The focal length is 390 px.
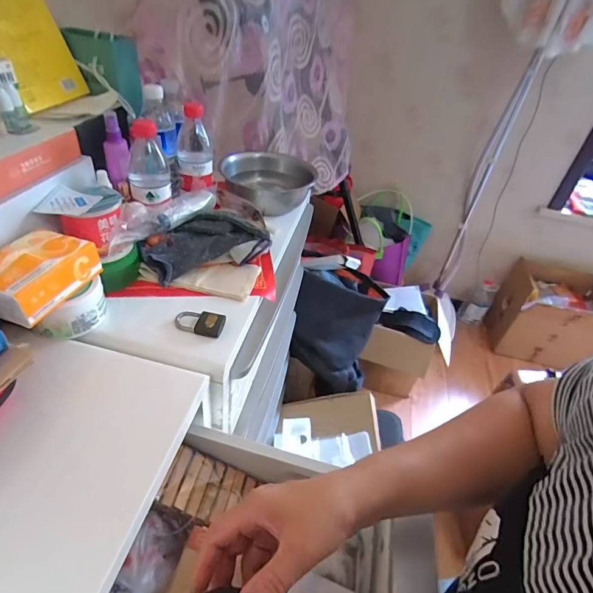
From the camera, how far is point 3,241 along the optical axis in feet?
1.46

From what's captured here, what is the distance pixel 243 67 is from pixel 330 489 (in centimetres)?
72.4

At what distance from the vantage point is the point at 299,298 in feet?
3.79

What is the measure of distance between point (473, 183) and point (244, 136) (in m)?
1.10

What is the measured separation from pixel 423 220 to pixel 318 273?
2.509ft

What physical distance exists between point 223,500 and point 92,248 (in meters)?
0.34

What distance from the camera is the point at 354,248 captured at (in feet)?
5.12

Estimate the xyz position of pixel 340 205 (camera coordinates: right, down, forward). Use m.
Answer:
(0.185, -0.390, 1.660)

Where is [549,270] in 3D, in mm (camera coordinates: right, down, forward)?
(1157, -120, 1826)

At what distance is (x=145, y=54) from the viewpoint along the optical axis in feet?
2.33

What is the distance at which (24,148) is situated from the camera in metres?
0.50

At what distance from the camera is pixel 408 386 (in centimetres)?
167.3

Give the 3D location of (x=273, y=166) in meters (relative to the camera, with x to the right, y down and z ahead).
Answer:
(-0.056, -0.300, 0.888)

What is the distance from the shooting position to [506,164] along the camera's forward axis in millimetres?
1536

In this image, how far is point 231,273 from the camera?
629 mm

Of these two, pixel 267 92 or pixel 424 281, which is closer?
pixel 267 92

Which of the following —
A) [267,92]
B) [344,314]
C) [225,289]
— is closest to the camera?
[225,289]

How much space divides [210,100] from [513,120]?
3.751ft

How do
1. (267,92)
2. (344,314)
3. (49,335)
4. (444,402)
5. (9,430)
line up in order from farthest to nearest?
(444,402), (344,314), (267,92), (49,335), (9,430)

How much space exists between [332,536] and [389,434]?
992mm

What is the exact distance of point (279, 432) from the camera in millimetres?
1193

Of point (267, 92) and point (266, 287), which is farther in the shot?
point (267, 92)
